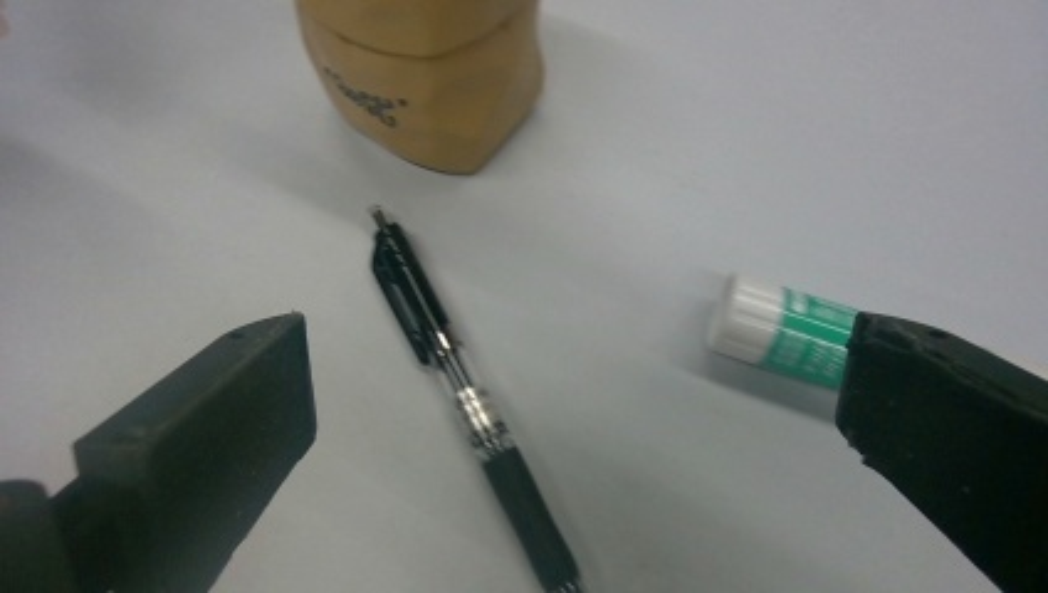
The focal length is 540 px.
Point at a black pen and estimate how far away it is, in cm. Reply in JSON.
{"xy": [463, 386], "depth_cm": 16.1}
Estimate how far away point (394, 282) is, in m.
0.177
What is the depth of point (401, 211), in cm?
19.6
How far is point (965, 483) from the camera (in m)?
0.069
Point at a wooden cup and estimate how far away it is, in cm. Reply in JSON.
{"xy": [423, 75], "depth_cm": 15.6}
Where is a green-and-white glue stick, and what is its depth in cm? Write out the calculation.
Pixel: (777, 324)
Edges: (769, 373), (795, 290)
Span in pixels = sqrt((795 - 769)**2 + (373 - 290)**2) = 87 px
True span ~ 2.5 cm
Distance from the camera = focal length * true span / span in pixels = 540 * 2.5 / 87 = 15.5 cm
